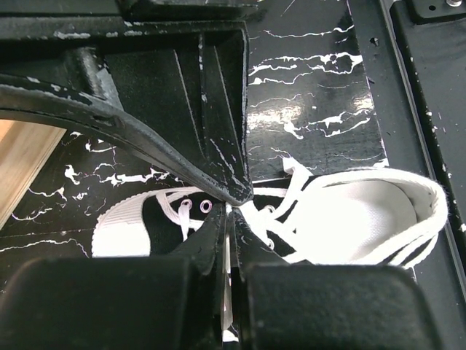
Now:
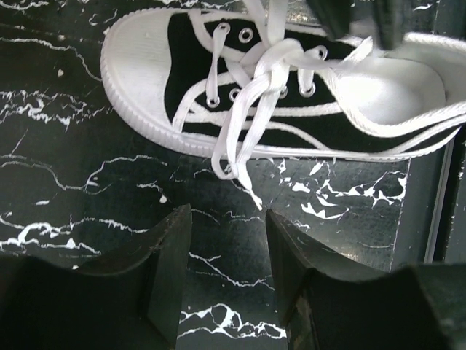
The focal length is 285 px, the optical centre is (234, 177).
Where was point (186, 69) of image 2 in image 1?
[163, 243]
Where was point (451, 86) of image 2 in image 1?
[412, 194]
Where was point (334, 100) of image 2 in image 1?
[294, 250]
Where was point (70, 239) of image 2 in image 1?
out of view
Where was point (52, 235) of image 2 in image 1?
out of view
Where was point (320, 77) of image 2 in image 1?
[274, 233]
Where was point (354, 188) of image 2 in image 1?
hidden
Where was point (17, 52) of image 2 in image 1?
[28, 255]
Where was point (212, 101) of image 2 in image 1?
hidden
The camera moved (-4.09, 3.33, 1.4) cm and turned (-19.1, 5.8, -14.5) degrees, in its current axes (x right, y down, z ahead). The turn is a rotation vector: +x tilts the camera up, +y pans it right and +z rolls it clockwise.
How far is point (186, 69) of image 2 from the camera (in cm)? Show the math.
Match in image 1: (163, 243)
Lens distortion: small
Without the rotation = (163, 243) rotated by (19.1, -5.8, 14.5) degrees = (130, 124)
Disparity in x = 130 − 186 = -56 px
Pixels from centre = 130 − 234 = -104 px
Depth = (focal length × move right − pixels from centre × move ahead) / disparity = (285 × (-4.09) − (-104) × 1.4) / (-56) = (-1165.65 − (-145.6)) / (-56) = -1020.05 / (-56) = 18.2 cm
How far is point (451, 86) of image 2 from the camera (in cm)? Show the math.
Match in image 1: (412, 194)
Lens distortion: small
Without the rotation = (412, 194) rotated by (19.1, -5.8, 14.5) degrees = (378, 139)
Disparity in x = 378 − 451 = -73 px
Pixels from centre = 378 − 234 = 144 px
Depth = (focal length × move right − pixels from centre × move ahead) / disparity = (285 × (-4.09) − 144 × 1.4) / (-73) = (-1165.65 − 201.6) / (-73) = -1367.25 / (-73) = 18.7 cm
